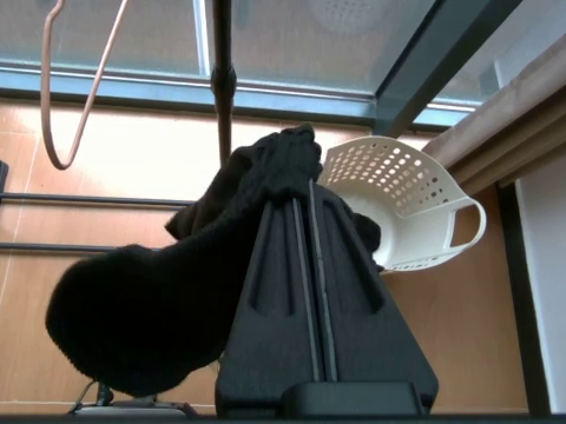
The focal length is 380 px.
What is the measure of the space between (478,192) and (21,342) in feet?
4.973

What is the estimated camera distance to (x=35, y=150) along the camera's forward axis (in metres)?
1.215

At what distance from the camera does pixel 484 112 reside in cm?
101.9

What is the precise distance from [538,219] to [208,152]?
3.475 feet

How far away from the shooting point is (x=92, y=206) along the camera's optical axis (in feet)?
3.858

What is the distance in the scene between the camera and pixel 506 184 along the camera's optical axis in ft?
4.317

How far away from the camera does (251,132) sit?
1.342 metres

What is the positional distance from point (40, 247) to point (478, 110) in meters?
1.319

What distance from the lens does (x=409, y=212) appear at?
121.2cm

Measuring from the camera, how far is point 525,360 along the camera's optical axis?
3.629 ft

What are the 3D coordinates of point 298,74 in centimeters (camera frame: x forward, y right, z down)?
(126.2, 5.3, -45.6)

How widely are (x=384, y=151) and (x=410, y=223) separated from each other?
25.4cm

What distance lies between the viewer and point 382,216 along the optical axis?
1.297m

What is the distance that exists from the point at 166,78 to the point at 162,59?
0.084 meters

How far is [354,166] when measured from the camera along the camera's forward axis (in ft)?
3.888

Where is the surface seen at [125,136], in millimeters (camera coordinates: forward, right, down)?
(1269, -532, -257)

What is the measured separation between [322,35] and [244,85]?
338 millimetres

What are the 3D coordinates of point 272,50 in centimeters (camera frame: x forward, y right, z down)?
(114.7, -3.0, -49.0)
